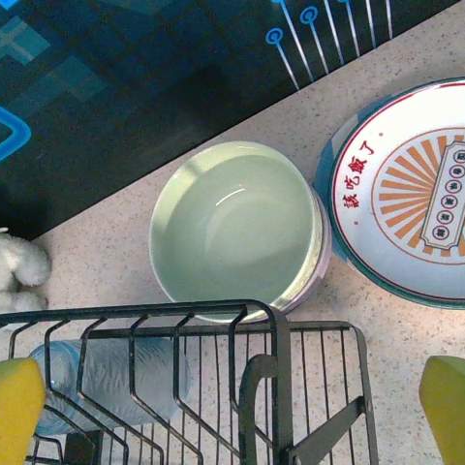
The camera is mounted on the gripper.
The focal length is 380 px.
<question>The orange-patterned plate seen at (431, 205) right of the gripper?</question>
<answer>yes</answer>
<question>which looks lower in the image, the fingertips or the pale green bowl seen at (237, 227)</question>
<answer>The fingertips are lower in the image.</answer>
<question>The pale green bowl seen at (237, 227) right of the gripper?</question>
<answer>yes</answer>
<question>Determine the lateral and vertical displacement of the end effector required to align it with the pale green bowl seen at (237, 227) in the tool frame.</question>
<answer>The sideways and vertical offset from the gripper's axis to the pale green bowl seen at (237, 227) is 1 centimetre to the right and 10 centimetres down.</answer>
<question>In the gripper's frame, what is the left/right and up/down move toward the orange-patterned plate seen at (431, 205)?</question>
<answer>Go 18 centimetres to the right and 5 centimetres down.</answer>
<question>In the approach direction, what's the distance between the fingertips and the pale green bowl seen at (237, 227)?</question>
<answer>30 centimetres.</answer>
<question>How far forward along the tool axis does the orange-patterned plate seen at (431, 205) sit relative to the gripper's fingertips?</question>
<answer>24 centimetres in the pointing direction.</answer>
